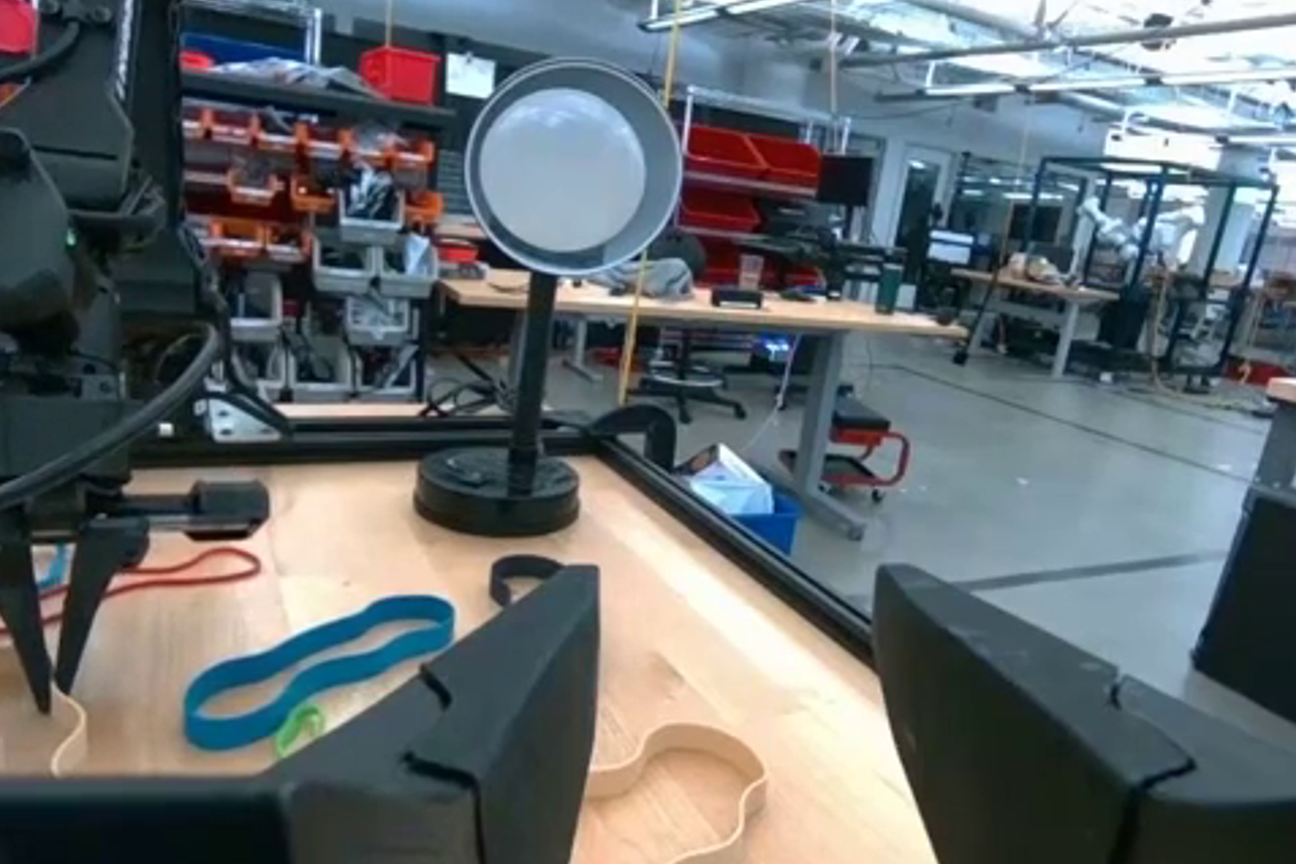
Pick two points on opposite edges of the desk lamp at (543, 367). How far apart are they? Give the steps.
Real size ≈ 31.6 cm
Edges: (518, 535), (589, 62)
Apparent size = √((589 − 518)² + (535 − 62)²) = 478 px
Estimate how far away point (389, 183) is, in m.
2.106
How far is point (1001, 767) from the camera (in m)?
0.076
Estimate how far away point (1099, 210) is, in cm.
527.7
